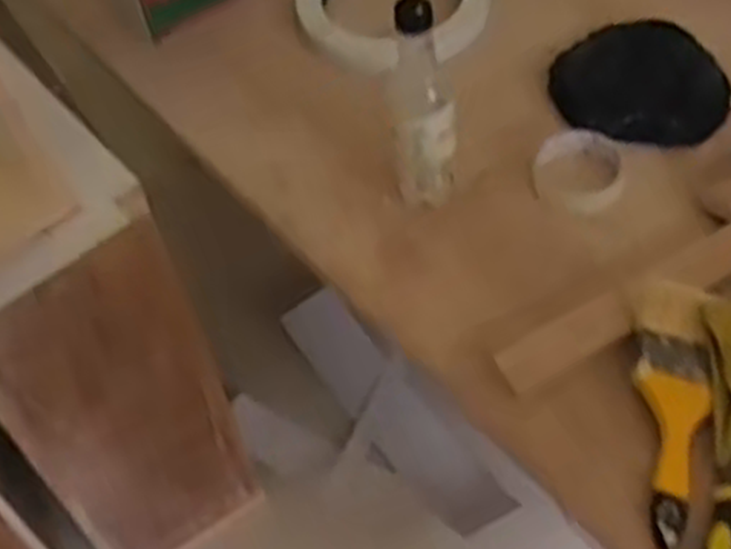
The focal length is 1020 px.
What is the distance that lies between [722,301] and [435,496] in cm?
84.4

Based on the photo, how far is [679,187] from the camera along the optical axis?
900 mm

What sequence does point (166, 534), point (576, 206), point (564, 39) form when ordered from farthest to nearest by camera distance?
1. point (166, 534)
2. point (564, 39)
3. point (576, 206)

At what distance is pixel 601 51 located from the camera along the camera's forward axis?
1010 millimetres

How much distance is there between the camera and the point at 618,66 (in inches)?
39.06

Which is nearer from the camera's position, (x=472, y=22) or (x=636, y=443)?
(x=636, y=443)

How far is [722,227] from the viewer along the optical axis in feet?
2.842

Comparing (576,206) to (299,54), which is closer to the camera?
(576,206)

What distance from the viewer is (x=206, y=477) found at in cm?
145.5

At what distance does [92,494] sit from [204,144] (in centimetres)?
58.6

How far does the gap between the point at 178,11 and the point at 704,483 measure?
2.485 ft

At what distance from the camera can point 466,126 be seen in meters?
0.997

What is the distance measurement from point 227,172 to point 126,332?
29.1 centimetres

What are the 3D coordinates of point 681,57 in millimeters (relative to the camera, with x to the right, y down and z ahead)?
(313, -215, 990)

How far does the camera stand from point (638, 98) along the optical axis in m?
0.960

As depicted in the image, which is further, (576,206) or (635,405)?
(576,206)

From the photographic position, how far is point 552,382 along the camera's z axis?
80.0cm

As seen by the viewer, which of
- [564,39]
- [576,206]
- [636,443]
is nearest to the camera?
[636,443]

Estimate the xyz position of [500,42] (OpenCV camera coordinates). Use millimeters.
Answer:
(143, -247, 1066)

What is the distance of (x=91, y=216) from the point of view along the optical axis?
0.968 metres

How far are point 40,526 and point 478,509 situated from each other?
0.635 meters

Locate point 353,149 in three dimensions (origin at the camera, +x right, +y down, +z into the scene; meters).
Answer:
(-0.012, -0.121, 0.983)

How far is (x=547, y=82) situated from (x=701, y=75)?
0.486 ft
